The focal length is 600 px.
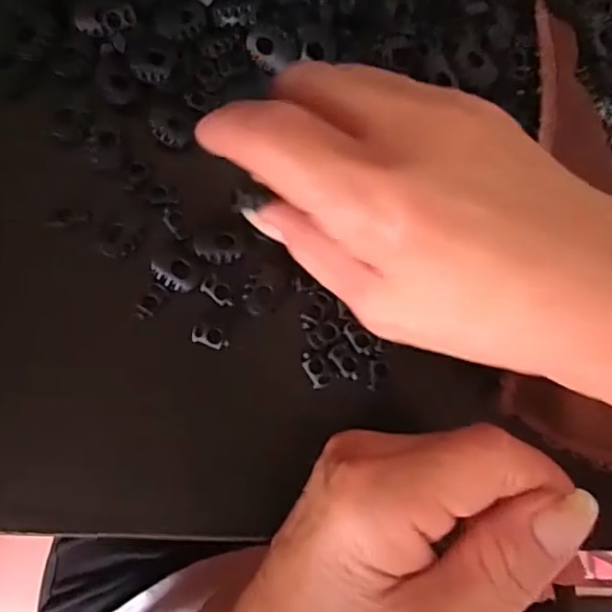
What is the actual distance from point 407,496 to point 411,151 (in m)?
0.098

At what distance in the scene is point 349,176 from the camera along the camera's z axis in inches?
6.09

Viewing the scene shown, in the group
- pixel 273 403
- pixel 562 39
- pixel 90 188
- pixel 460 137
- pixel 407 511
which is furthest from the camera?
pixel 273 403

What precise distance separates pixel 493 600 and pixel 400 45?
0.207m

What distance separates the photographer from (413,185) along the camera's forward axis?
6.05 inches

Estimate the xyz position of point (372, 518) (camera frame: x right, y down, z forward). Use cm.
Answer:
(1.7, 6.0, 18.2)

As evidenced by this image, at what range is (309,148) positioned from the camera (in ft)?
0.521

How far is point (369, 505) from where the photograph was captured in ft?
0.597

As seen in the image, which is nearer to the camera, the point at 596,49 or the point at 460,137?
the point at 460,137

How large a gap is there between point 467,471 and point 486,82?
0.170 m

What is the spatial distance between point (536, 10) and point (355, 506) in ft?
0.734

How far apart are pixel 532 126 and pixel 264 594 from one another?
0.215 m

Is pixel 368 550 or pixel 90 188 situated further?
pixel 90 188

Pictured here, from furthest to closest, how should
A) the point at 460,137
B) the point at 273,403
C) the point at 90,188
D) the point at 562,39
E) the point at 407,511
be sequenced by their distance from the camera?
1. the point at 273,403
2. the point at 562,39
3. the point at 90,188
4. the point at 407,511
5. the point at 460,137

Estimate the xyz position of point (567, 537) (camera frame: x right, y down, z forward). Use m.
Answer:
(0.072, 0.065, 0.192)

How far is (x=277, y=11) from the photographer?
0.795ft

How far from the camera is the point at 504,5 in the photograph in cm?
27.0

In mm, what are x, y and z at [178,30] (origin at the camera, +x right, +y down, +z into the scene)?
(-53, -115, 233)

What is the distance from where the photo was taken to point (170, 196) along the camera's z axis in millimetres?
243

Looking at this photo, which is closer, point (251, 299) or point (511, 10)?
point (251, 299)

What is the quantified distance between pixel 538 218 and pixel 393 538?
98 mm

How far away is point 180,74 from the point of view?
24.1 centimetres

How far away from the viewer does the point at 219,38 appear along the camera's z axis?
9.58 inches
